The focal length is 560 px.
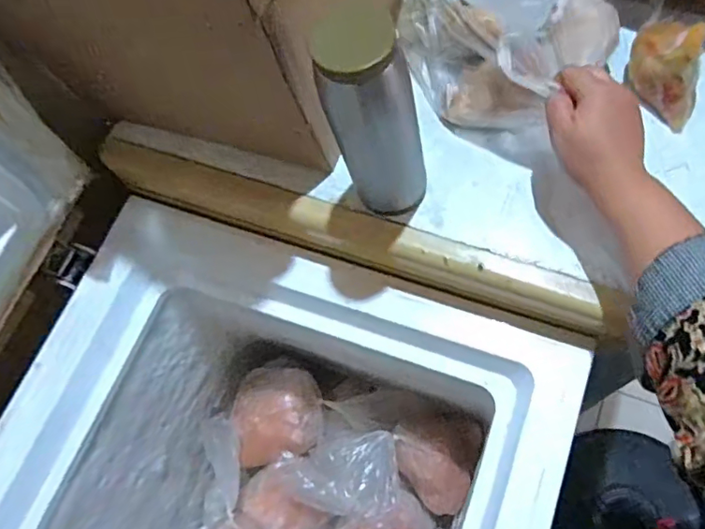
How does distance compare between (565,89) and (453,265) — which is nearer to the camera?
(565,89)

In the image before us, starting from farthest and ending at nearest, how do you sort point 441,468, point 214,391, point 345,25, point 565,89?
point 214,391
point 441,468
point 345,25
point 565,89

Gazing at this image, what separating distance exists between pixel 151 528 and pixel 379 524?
1.104ft

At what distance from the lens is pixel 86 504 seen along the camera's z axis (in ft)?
2.226

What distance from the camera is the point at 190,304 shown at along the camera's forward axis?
74.7 cm

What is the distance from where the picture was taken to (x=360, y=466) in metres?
0.765

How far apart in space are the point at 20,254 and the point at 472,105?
1.549 ft

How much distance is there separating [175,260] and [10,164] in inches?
7.41

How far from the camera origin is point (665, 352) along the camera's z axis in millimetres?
374

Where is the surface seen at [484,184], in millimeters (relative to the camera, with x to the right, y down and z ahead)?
(135, -81, 555)

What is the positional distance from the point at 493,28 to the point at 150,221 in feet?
1.450

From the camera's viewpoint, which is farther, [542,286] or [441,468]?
[441,468]

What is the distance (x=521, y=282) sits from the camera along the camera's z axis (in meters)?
0.512

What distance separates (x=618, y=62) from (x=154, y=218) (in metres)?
0.553

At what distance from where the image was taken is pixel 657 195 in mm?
415

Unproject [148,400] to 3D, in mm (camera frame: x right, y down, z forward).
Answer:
(-250, 171, 732)

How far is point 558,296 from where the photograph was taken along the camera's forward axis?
19.79 inches

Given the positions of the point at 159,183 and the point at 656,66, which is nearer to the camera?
the point at 656,66

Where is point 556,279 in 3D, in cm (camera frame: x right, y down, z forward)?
(19.3, 1.4, 50.3)

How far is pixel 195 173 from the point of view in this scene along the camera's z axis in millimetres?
664

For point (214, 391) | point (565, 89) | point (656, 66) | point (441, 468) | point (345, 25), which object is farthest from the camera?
point (214, 391)

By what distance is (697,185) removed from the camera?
1.686 ft

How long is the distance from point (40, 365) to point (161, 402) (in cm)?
15.2
